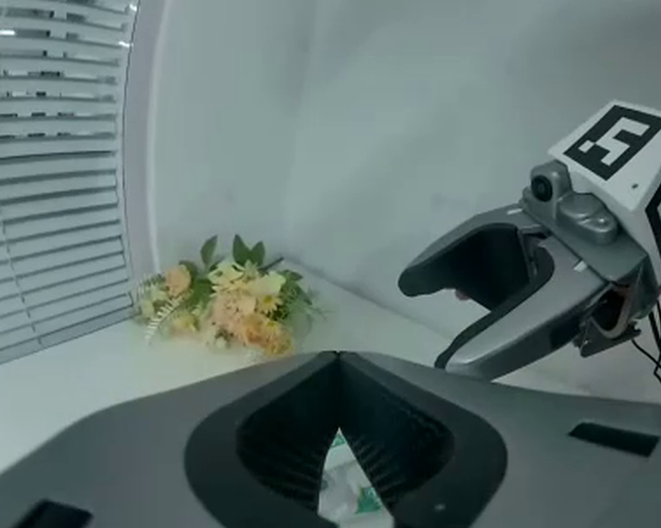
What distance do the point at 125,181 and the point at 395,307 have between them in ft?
1.533

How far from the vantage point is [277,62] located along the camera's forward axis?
37.0 cm

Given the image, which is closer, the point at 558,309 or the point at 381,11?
the point at 558,309

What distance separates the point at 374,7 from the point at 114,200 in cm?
50.4

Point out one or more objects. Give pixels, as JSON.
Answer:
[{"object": "pack", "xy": [351, 490]}]

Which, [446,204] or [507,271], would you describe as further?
[446,204]

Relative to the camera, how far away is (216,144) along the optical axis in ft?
1.200

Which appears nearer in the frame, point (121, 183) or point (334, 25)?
point (121, 183)

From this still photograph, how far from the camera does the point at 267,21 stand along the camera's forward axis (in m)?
0.316

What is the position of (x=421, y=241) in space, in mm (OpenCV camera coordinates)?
(147, -35, 411)

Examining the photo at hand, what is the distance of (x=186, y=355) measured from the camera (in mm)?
327

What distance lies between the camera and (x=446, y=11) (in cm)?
26.2

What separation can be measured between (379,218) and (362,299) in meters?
0.154

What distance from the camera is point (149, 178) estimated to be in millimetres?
310

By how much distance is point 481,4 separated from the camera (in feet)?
0.760

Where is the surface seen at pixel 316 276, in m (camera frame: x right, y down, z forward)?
(-0.029, 0.026, 0.545)

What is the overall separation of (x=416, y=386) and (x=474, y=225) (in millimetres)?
153

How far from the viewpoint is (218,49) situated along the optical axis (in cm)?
28.9
